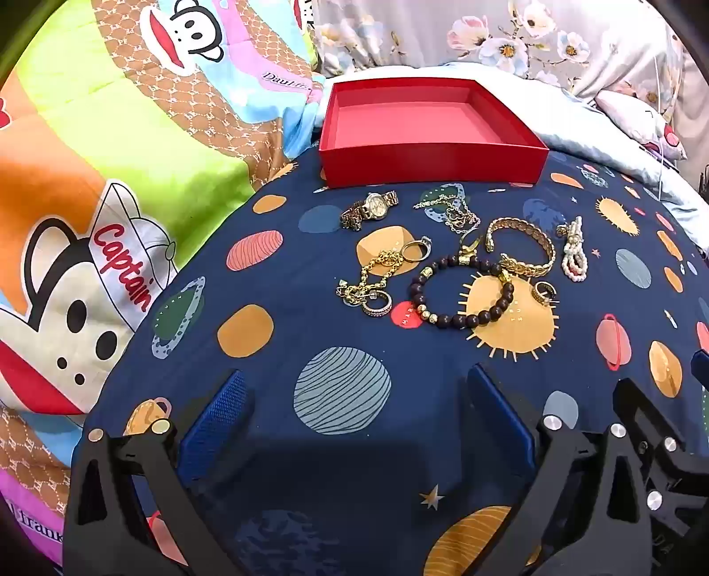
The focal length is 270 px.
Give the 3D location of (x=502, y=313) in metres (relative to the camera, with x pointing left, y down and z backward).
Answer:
(-0.088, 0.015, -0.145)

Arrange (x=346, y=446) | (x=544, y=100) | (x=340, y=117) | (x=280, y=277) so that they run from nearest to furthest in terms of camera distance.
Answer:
(x=346, y=446)
(x=280, y=277)
(x=340, y=117)
(x=544, y=100)

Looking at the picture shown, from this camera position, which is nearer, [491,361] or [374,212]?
[491,361]

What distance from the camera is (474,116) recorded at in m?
0.34

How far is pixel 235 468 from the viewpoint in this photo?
0.10 m

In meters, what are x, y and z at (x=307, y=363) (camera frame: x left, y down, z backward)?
(0.025, 0.039, -0.137)

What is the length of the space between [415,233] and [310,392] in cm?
13.8

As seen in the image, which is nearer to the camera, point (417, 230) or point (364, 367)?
point (364, 367)

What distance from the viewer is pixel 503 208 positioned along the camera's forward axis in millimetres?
211

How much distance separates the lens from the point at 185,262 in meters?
0.22

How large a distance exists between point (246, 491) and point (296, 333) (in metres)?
0.09

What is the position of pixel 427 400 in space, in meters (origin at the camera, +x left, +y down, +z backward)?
(-0.034, 0.053, -0.118)

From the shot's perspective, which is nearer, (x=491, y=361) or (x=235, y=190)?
(x=491, y=361)

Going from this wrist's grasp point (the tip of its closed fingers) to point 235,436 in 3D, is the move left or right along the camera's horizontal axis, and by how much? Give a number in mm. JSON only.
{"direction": "left", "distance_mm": 58}

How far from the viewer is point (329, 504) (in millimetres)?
89

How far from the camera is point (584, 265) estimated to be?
0.500 feet

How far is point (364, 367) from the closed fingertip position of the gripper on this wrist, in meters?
0.007

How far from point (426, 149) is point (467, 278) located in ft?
0.44

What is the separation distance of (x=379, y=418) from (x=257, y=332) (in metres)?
0.09

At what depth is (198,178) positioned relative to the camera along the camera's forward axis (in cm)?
21.8

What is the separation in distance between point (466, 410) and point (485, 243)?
127mm

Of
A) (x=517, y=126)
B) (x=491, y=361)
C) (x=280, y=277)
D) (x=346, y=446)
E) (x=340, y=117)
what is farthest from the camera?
(x=340, y=117)

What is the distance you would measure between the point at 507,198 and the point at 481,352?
16.9 centimetres

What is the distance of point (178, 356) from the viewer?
0.473 feet

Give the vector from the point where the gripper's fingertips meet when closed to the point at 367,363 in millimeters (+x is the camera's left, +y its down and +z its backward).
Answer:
(-6, 4, -4)

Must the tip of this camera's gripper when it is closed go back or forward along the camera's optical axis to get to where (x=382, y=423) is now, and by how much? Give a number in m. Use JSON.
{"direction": "back", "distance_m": 0.018}

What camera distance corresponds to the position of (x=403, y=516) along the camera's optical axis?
0.08 metres
